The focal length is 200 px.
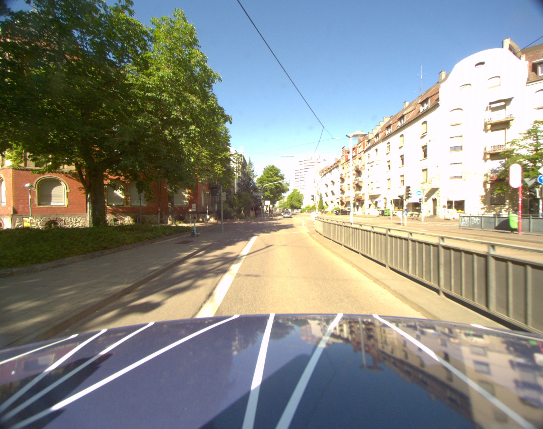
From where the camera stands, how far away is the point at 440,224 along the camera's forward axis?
1912cm

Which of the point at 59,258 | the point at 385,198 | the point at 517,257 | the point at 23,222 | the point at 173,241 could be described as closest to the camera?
the point at 59,258

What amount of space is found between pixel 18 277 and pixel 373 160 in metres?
47.4

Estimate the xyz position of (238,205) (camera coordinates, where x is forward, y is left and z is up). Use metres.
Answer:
(33.55, 5.46, 1.48)

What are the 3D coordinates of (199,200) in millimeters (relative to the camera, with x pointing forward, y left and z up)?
(26171, 9416, 1798)

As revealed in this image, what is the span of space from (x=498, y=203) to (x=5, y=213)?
5013 centimetres

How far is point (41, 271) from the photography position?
4.84 metres

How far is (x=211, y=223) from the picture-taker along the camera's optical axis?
24.3m

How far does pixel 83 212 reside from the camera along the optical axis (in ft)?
64.4

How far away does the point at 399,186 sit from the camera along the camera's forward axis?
115 ft

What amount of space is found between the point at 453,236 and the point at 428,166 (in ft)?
75.0

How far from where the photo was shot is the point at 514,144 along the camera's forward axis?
67.6 ft

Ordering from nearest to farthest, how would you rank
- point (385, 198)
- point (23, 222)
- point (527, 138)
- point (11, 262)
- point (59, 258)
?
point (11, 262) → point (59, 258) → point (23, 222) → point (527, 138) → point (385, 198)

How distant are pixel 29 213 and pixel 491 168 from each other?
156 feet

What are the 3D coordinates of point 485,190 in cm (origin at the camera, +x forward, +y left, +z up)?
(2413, -2589, 293)

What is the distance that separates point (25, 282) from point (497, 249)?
14.3 m

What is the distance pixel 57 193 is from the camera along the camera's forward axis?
1853 centimetres

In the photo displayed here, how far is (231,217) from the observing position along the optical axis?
28648 millimetres

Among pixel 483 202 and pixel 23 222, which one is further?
pixel 483 202

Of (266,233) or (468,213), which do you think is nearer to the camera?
(266,233)

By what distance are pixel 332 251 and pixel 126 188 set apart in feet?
78.0

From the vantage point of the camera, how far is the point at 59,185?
1862 centimetres

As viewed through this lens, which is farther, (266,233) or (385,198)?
(385,198)
